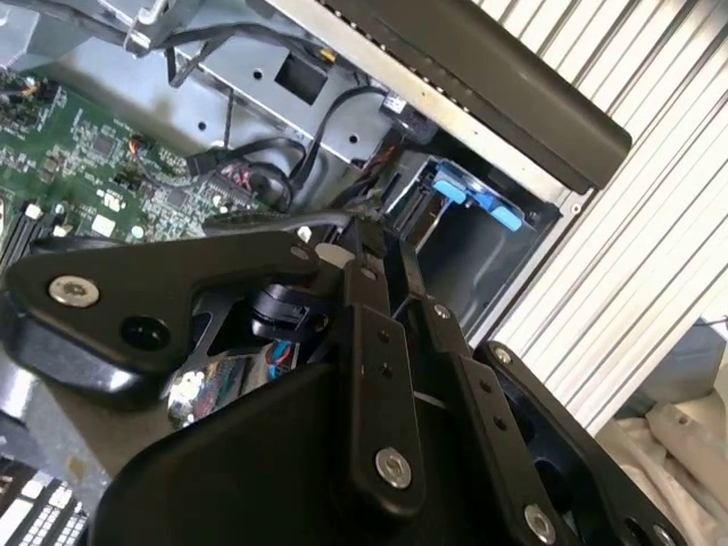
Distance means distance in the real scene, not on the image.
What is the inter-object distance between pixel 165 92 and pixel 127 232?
0.10 m

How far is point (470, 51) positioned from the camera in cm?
18.1

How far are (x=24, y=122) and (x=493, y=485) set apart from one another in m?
0.36

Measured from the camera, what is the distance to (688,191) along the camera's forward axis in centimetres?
39.7

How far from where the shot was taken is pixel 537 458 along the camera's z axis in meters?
0.10

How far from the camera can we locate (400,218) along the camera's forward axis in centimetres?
22.1

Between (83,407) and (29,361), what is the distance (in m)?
0.01

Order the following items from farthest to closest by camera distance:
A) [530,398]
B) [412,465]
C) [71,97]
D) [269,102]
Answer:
[71,97] > [269,102] > [530,398] > [412,465]

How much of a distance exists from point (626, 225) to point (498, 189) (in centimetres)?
25.2

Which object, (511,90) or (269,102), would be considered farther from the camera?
(269,102)

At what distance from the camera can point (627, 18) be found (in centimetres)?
34.2

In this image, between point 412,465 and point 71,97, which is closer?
point 412,465

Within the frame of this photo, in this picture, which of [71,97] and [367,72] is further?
[71,97]

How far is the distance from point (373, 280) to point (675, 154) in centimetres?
39.1

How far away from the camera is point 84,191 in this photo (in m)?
0.32

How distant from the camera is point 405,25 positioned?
0.574 feet

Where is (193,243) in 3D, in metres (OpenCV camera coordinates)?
(-0.034, -0.006, 0.092)

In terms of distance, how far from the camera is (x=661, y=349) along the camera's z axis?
17.84 inches

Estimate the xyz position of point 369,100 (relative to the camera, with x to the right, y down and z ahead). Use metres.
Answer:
(0.004, -0.094, 0.247)

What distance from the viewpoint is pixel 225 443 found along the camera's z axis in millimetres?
63

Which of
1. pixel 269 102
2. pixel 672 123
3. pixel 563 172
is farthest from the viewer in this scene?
pixel 672 123

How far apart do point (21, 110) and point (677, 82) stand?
0.49 meters

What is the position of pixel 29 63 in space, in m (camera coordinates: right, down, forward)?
(-0.172, -0.108, 0.230)
